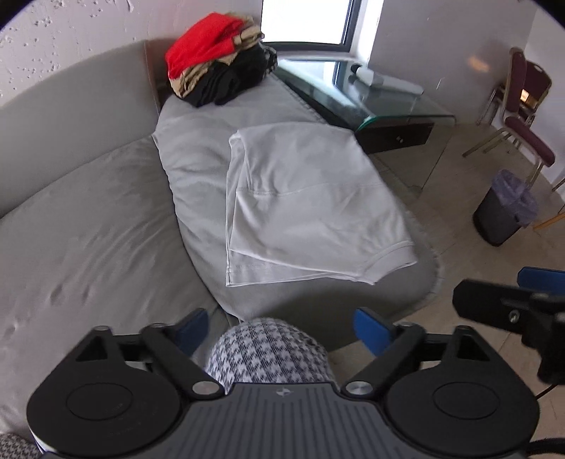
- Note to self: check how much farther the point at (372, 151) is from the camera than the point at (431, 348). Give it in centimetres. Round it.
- around 58 cm
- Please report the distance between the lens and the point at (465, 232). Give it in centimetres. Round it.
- around 91 cm
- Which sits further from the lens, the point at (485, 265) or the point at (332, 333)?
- the point at (485, 265)
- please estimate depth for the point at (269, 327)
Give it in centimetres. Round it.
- around 25 cm
